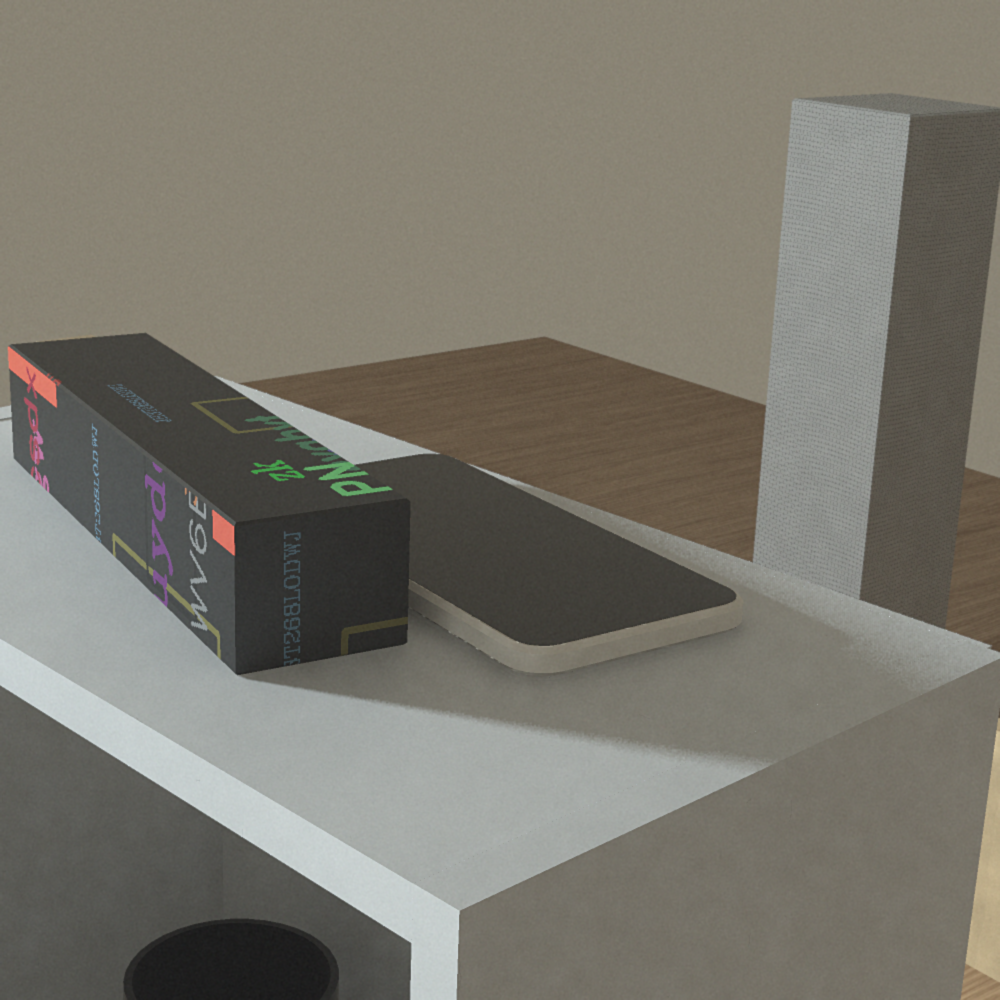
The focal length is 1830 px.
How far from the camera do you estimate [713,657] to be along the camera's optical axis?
1.547 feet

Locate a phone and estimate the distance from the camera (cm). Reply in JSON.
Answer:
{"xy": [540, 574], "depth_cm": 50.1}

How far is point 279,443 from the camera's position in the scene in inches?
19.69

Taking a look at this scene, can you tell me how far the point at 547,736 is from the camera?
424mm

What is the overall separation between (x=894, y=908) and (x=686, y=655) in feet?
0.28

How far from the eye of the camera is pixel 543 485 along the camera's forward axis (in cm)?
525.2

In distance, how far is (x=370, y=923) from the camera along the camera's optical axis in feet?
2.33

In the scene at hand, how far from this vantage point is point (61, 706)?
0.45m

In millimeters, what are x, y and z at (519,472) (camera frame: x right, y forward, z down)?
(57, 5362, -81)

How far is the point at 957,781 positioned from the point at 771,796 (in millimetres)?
85

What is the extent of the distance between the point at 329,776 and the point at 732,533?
456.1cm

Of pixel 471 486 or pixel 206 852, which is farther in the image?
pixel 206 852

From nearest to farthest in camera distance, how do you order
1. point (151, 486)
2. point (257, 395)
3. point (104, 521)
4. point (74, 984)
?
point (151, 486) < point (104, 521) < point (257, 395) < point (74, 984)

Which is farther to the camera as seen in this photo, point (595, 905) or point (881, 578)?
point (881, 578)

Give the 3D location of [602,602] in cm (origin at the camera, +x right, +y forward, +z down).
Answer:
(2.7, 48.3, 2.7)

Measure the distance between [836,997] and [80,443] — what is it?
0.26 meters

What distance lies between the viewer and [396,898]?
0.36 meters

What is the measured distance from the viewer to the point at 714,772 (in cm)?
40.8
